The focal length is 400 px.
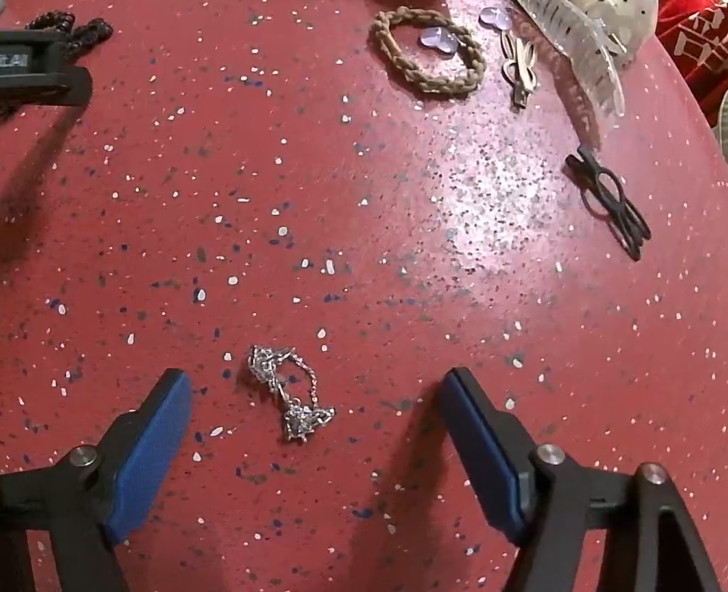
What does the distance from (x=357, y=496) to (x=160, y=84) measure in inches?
7.24

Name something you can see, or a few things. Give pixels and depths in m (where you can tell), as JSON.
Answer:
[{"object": "braided tan band", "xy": [429, 52]}, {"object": "crumpled silver chain", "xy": [290, 393]}, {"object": "black bow-shaped clip", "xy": [611, 198], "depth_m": 0.149}]

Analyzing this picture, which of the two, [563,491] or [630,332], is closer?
[563,491]

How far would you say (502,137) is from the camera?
15.4 cm

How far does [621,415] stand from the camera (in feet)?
0.43

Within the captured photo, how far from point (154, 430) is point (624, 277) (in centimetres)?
17.8

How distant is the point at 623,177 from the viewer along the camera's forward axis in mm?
159

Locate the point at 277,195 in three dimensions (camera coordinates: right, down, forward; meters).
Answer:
(-0.030, -0.036, 0.136)

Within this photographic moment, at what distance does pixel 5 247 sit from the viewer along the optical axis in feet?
0.39

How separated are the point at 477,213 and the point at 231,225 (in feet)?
0.29

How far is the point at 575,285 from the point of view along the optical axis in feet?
0.46

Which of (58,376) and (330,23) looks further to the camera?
(330,23)

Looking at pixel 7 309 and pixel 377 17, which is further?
pixel 377 17

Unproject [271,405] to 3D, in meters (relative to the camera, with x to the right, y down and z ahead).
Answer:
(-0.028, 0.035, 0.120)

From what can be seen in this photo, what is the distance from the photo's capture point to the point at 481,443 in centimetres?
8.7

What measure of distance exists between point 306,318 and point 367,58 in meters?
0.12

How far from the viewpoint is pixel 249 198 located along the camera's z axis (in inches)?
5.30

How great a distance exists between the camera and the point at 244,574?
0.343ft
